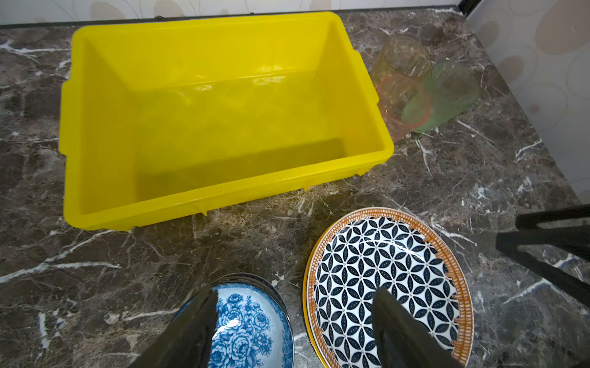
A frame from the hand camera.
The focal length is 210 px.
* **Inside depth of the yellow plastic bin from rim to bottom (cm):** 9.0
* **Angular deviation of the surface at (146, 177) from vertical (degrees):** 89
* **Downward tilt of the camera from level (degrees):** 70
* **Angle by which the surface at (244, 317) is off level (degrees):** 15
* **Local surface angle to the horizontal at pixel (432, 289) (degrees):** 32
